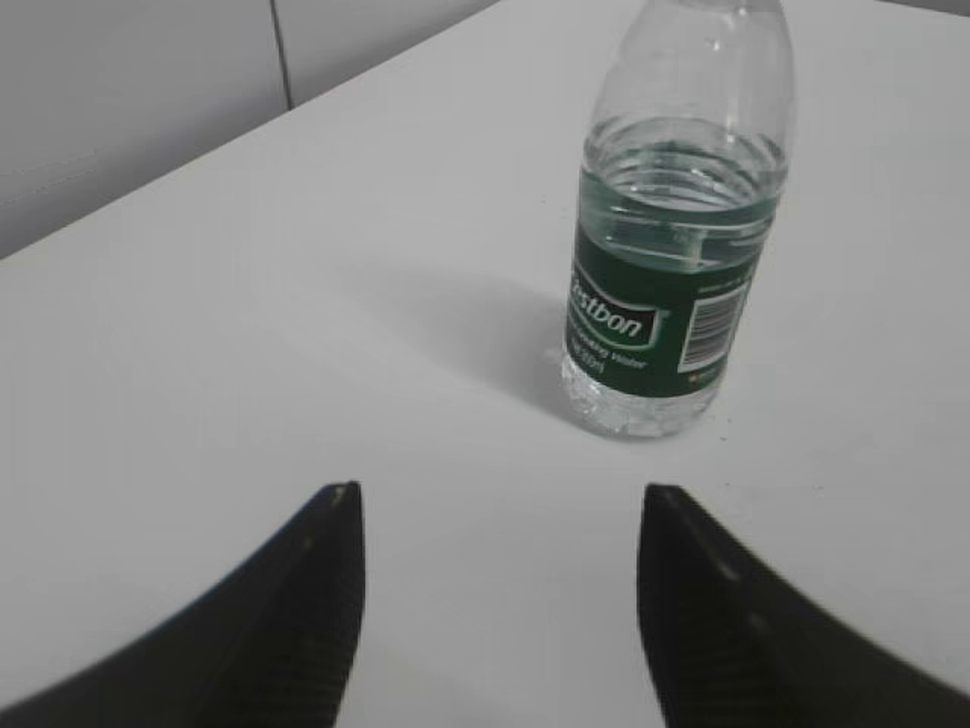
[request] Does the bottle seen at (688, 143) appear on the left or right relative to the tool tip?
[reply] right
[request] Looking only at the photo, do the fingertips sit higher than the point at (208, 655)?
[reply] yes
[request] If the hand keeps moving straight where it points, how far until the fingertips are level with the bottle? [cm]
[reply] 10.7
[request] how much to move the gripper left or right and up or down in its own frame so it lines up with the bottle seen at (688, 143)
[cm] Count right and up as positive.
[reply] 5.2, 5.0
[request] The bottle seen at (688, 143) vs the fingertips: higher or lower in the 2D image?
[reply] higher
